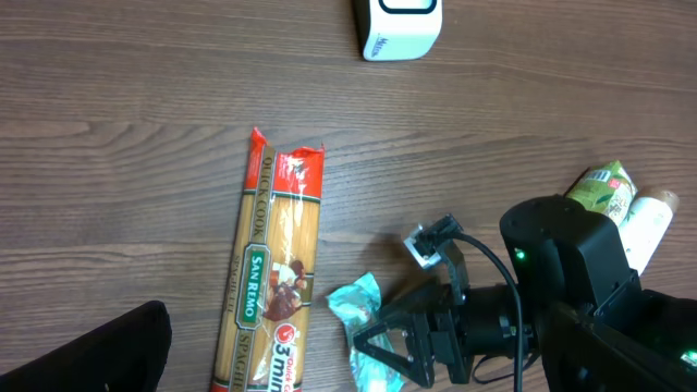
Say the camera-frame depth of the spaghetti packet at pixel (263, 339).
approx. 32.8cm
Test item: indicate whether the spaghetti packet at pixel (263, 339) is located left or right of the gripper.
left
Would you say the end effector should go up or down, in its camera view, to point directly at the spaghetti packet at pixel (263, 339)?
down
